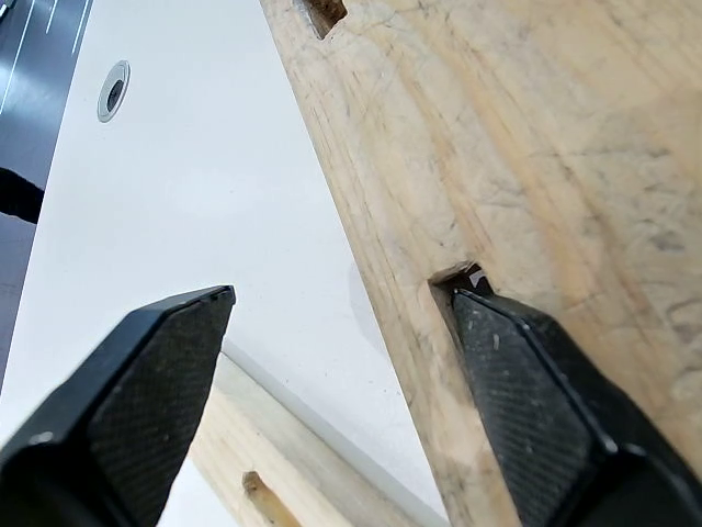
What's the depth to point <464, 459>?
84 mm
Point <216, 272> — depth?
173 mm
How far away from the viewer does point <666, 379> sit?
67 mm
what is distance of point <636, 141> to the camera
76 mm
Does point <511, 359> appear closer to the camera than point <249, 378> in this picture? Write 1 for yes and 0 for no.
1
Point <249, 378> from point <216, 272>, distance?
60 mm
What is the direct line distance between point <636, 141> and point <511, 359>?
59 mm
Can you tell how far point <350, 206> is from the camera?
111 mm
